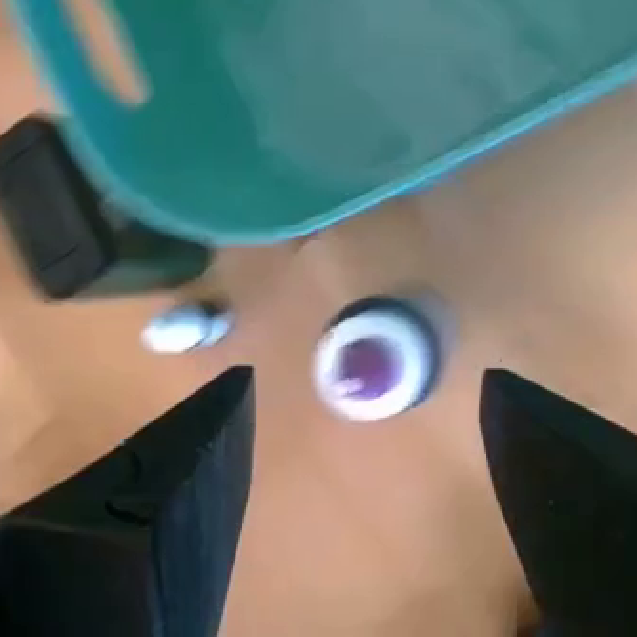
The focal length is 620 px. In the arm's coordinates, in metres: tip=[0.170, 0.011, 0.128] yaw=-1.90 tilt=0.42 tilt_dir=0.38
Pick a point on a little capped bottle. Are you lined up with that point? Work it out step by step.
Little capped bottle: pixel (374, 359)
Where the gripper would land: (409, 359)
Offset right in the picture ≈ -0.009 m
Offset up in the picture ≈ 0.000 m
Picture right, in the arm's axes = (cos(yaw), sin(yaw)) = (cos(-1.90), sin(-1.90)) = (-0.323, -0.946)
Picture up, in the arm's axes = (-sin(yaw), cos(yaw)) = (0.946, -0.323)
Move = offset right · picture right + offset up · picture up = -0.009 · (-0.323, -0.946) + 0.000 · (0.946, -0.323) = (0.003, 0.009) m
Goal = tip + move = (0.170, 0.011) + (0.003, 0.009) = (0.173, 0.020) m
Distance to move = √(0.003² + 0.009²) = 0.009 m
Lined up (within 0.02 m)? 0.009 < 0.02, so yes
